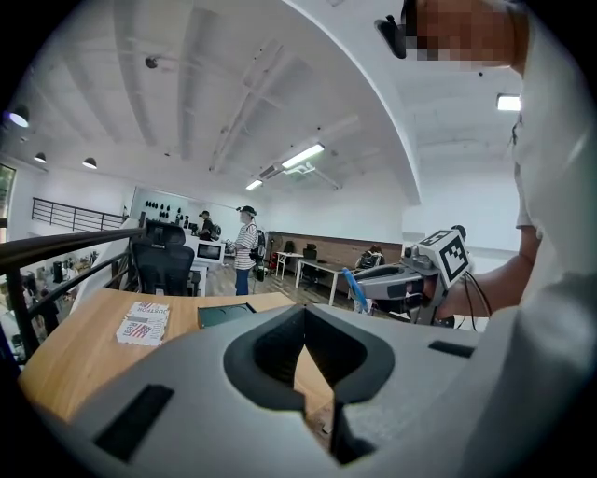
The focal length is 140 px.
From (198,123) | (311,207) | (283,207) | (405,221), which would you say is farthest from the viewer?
(283,207)

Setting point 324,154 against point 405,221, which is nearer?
point 405,221

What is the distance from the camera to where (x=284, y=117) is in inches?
87.31

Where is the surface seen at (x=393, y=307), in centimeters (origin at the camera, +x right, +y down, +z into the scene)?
(15.7, 12.2, 19.8)

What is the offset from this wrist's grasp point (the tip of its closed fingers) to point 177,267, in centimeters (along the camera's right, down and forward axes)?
(-94.0, 18.8, 74.7)

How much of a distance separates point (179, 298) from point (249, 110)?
118.95 inches

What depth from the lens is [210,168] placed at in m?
4.597

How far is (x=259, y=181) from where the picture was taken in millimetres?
4106

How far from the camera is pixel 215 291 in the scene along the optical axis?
2.251 m

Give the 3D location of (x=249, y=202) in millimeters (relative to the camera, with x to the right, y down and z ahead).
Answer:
(-2223, -1474, 5857)

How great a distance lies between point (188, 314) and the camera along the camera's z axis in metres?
0.514

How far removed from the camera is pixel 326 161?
10.695ft

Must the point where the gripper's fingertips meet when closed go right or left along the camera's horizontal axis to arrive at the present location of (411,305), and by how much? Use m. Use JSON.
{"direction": "right", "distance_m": 0.166}

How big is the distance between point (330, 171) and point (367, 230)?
6.146 ft

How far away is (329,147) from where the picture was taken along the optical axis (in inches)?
109.63

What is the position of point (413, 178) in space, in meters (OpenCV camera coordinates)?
(1.387, -0.700, 1.381)

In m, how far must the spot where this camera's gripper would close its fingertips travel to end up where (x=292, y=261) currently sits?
4.785

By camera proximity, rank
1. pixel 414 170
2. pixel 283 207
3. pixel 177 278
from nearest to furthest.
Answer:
pixel 177 278, pixel 414 170, pixel 283 207

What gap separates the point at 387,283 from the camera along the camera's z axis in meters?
0.171

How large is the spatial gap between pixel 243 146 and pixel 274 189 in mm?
2639

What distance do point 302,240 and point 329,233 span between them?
3.601 ft

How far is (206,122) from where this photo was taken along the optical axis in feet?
7.962

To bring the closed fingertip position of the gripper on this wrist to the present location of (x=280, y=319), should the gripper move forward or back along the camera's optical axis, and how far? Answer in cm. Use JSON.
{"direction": "back", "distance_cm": 2.8}

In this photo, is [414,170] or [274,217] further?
[274,217]

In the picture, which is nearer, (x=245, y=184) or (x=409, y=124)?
(x=409, y=124)

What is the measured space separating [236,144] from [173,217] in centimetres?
412.4

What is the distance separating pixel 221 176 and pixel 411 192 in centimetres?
625.0
